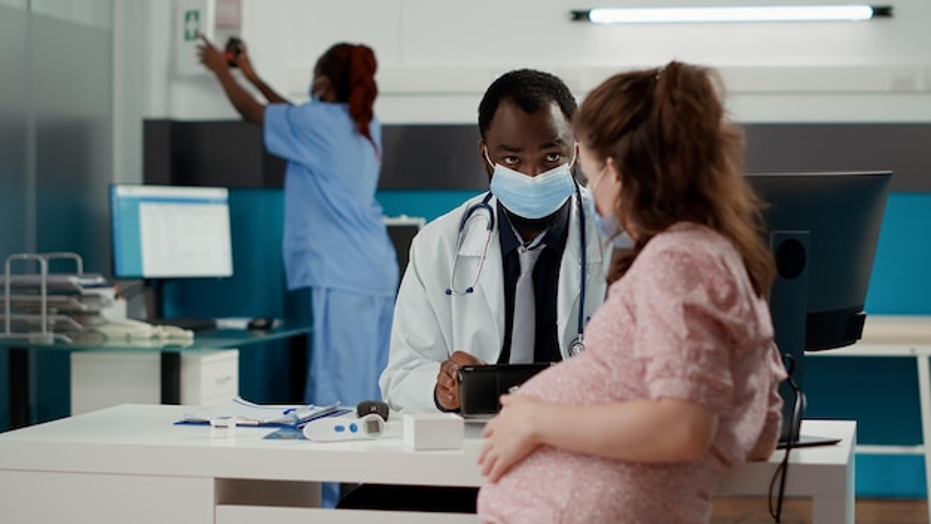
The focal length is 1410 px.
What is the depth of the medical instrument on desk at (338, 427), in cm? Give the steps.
Endpoints: (302, 431), (384, 425)
True size: about 12.4 cm
Apparent size = sqrt((384 - 302)^2 + (431 - 425)^2) = 82 px
Depth = focal length * true size / apparent size = 1410 * 12.4 / 82 = 213.2 cm
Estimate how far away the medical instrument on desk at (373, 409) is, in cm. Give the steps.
Endpoints: (356, 407), (390, 412)
True size: about 5.5 cm
Apparent size = sqrt((390 - 356)^2 + (412 - 407)^2) = 34 px
Depth = focal length * true size / apparent size = 1410 * 5.5 / 34 = 228.1 cm
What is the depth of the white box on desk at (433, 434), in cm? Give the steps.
Endpoints: (403, 432), (464, 431)
True size: about 8.8 cm
Apparent size = sqrt((464 - 403)^2 + (432 - 431)^2) = 61 px
Depth = focal length * true size / apparent size = 1410 * 8.8 / 61 = 203.4 cm
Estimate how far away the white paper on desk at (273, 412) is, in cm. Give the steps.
Endpoints: (175, 423), (349, 408)
True size: about 29.0 cm
Apparent size = sqrt((349 - 175)^2 + (423 - 408)^2) = 175 px
Depth = focal length * true size / apparent size = 1410 * 29.0 / 175 = 233.7 cm
